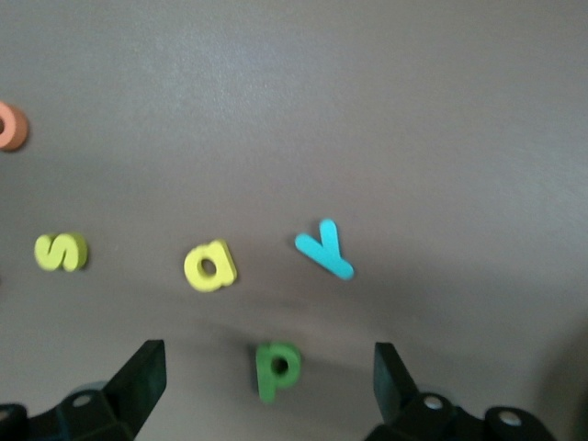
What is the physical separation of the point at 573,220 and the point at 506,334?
7.2cm

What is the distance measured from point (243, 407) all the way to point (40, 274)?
0.140 metres

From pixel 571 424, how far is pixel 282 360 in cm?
16.9

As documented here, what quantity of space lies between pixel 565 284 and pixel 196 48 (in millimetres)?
238

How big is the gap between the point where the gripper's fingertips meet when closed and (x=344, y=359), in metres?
0.058

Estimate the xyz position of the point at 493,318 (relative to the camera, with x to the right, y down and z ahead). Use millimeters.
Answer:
(111, 54, 198)

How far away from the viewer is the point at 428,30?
0.182 meters

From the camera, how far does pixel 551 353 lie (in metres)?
0.199

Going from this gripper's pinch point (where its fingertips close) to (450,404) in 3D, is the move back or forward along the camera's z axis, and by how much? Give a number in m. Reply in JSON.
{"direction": "back", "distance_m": 0.060}

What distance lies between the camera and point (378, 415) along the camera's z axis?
0.206m

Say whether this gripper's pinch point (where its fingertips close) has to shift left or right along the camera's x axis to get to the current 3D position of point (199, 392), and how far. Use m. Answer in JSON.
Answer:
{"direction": "left", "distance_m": 0.046}

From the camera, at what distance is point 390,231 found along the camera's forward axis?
194 mm

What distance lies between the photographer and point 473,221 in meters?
0.192

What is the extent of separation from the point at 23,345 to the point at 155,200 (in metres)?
0.119

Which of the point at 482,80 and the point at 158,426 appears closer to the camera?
the point at 482,80

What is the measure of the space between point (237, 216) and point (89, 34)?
12.4 cm

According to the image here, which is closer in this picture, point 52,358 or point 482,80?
point 482,80

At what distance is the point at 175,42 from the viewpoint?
0.611ft

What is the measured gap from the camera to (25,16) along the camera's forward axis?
0.611 ft

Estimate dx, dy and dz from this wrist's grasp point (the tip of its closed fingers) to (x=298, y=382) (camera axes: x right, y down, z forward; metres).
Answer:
(0.012, 0.034, 0.042)

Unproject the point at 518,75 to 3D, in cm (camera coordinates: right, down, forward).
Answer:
(11.6, -7.6, 18.3)

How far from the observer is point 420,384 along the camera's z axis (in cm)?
20.4

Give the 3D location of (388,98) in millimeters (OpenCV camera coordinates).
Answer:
(48, -65, 187)

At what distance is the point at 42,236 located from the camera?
0.193 m
